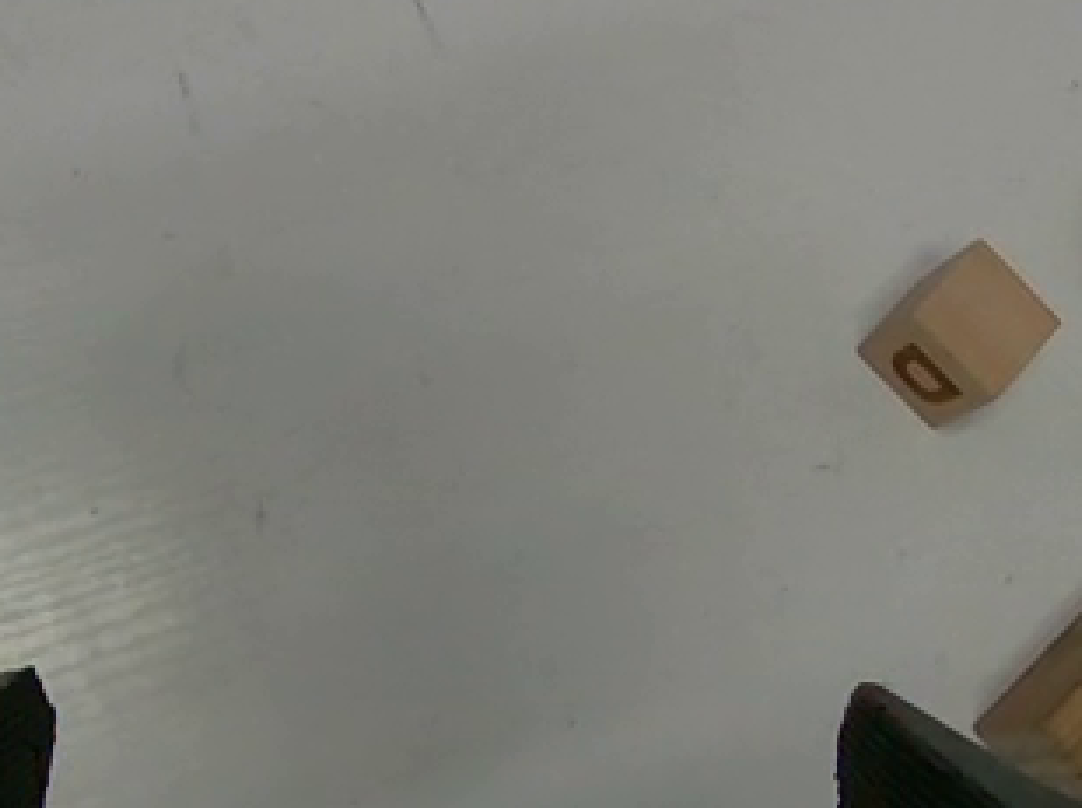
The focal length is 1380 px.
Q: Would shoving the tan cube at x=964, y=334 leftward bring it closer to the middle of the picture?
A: yes
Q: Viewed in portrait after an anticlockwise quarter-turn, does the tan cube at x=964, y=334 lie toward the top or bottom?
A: top
